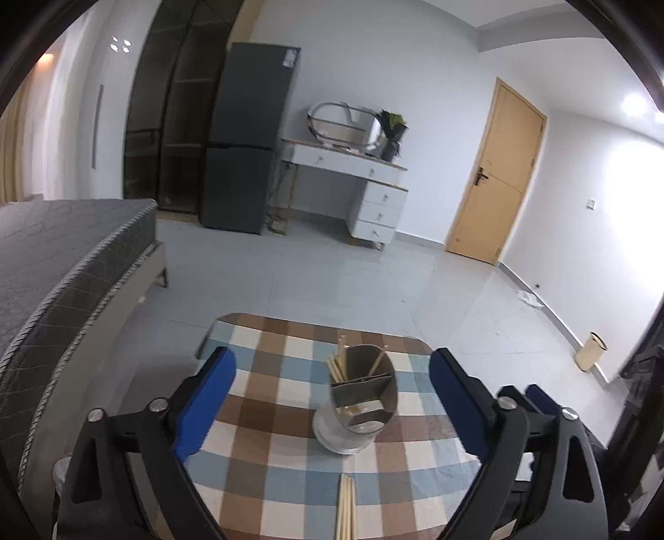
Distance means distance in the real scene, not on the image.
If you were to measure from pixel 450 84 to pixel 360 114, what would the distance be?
3.345ft

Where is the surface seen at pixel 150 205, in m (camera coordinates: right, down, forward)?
(-0.763, -0.327, 0.848)

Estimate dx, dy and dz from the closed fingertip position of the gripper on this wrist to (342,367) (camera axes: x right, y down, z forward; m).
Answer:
(0.016, 0.088, 0.228)

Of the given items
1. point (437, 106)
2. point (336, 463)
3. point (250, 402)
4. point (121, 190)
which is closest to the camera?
point (336, 463)

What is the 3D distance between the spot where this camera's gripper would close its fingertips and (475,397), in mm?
76

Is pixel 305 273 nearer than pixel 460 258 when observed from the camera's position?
Yes

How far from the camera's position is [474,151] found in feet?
6.861

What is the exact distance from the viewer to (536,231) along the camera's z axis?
7.497 feet

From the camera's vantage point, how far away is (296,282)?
146.0 centimetres

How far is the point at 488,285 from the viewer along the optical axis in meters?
2.243

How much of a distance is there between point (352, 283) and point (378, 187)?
2.536 ft

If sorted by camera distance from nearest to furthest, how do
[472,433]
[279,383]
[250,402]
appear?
[472,433], [250,402], [279,383]

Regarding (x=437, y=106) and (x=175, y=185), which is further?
(x=437, y=106)

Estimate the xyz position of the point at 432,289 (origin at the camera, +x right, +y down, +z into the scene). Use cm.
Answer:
(75.3, 4.8, 180.6)

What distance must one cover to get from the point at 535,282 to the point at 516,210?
93.1 cm

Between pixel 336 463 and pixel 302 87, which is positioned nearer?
pixel 336 463

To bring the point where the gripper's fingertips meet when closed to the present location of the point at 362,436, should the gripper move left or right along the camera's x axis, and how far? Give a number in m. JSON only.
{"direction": "right", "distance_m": 0.047}

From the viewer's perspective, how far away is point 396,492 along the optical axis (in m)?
0.324

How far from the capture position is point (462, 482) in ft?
1.119

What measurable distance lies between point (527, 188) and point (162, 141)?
12.556 ft

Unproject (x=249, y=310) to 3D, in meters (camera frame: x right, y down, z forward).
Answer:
(-0.385, 0.126, 1.165)

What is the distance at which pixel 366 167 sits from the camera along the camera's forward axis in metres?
1.696

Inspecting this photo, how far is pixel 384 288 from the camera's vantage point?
5.436 ft

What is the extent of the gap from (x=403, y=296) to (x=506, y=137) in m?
2.266

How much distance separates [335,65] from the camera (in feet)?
5.225

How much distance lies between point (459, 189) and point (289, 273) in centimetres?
202.2

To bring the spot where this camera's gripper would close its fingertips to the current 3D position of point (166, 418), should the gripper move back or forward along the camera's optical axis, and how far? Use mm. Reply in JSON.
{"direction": "back", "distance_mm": 65}
